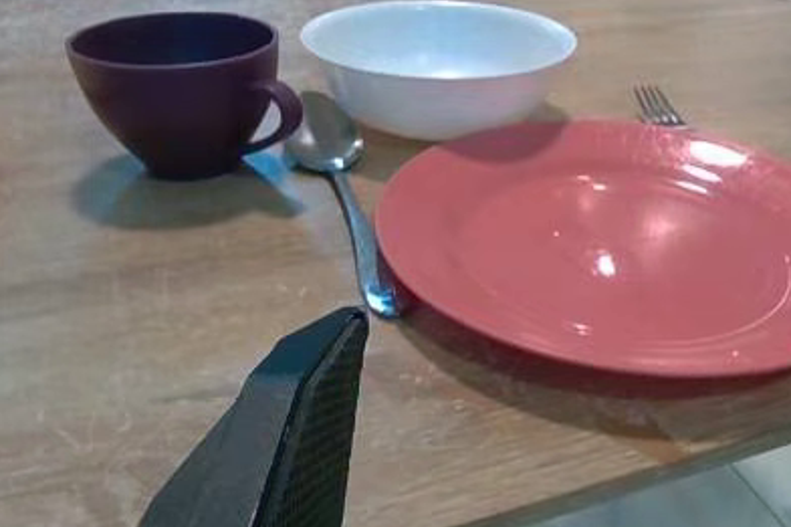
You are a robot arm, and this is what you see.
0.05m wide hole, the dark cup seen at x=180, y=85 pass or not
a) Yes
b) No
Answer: b
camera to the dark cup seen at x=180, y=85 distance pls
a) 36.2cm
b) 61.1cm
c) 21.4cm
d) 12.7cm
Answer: a
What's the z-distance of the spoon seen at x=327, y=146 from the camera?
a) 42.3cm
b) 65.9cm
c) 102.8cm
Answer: a
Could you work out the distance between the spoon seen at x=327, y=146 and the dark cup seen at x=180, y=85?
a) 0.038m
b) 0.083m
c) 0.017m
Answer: b
